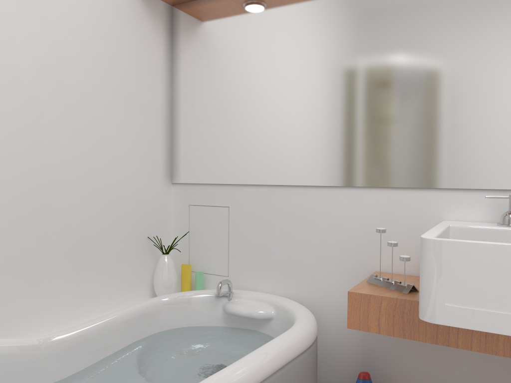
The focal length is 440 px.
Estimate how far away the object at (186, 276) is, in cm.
218.2
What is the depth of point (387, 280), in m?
1.472
